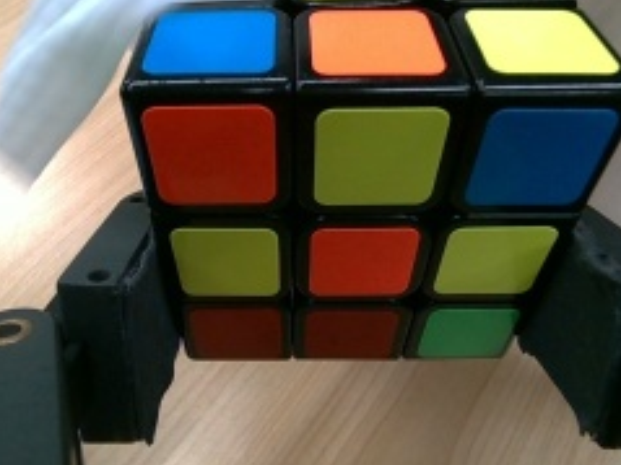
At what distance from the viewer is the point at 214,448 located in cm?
16.5

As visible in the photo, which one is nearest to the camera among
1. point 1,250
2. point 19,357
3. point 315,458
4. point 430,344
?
point 19,357

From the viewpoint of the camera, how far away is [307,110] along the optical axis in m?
0.066

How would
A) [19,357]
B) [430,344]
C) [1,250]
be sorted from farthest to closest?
1. [1,250]
2. [430,344]
3. [19,357]

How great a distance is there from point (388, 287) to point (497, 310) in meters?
0.019

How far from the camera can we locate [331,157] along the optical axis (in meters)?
0.071

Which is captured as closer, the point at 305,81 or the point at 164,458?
the point at 305,81

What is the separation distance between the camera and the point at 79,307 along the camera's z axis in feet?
0.226

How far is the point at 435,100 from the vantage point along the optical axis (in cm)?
6.6

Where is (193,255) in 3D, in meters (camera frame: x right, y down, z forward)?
(-0.017, 0.003, 0.083)

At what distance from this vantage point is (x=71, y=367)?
0.068 metres

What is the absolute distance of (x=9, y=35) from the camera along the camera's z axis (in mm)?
333

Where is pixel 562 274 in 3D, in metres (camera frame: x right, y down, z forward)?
(0.037, 0.006, 0.084)

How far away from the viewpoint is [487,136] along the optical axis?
0.227 ft

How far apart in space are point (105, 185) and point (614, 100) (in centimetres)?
21.4

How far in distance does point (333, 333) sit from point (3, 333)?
5.0cm

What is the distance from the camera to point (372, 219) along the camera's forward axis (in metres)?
0.078

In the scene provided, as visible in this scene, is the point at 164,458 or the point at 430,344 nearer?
the point at 430,344

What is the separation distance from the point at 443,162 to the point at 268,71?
0.081 feet

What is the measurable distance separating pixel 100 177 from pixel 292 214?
19.0 cm

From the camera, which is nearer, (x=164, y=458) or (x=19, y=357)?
(x=19, y=357)

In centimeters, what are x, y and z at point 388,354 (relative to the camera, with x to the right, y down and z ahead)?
(1.3, 2.1, 9.9)
